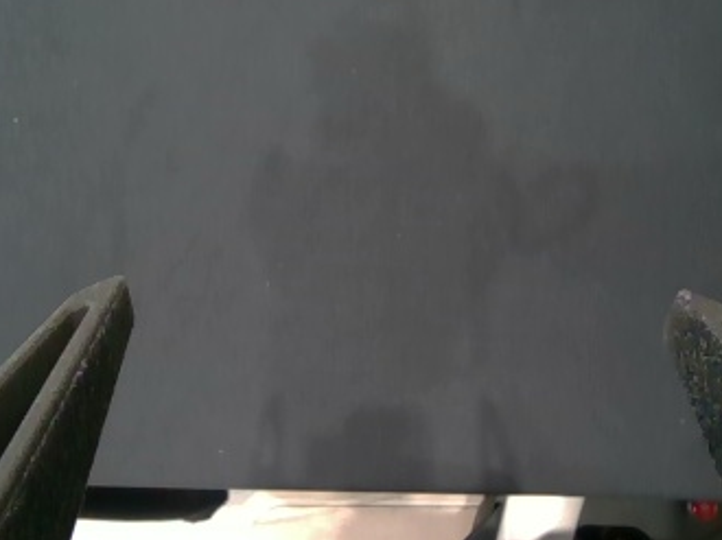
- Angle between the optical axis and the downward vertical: 8°
